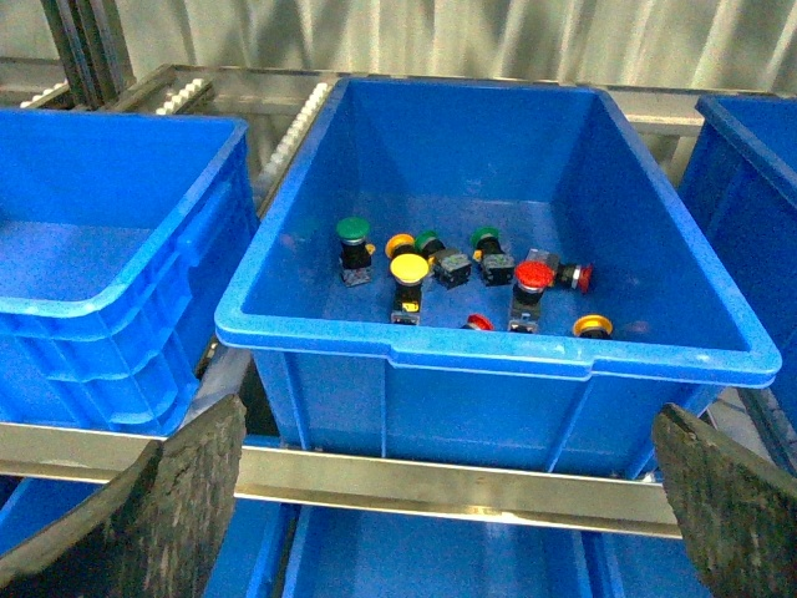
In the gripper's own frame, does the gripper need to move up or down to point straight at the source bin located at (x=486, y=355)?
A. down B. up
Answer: A. down
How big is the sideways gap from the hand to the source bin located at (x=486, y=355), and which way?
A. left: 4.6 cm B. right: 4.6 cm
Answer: B. right: 4.6 cm
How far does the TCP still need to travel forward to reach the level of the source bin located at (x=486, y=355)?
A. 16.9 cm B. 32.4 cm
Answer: A. 16.9 cm
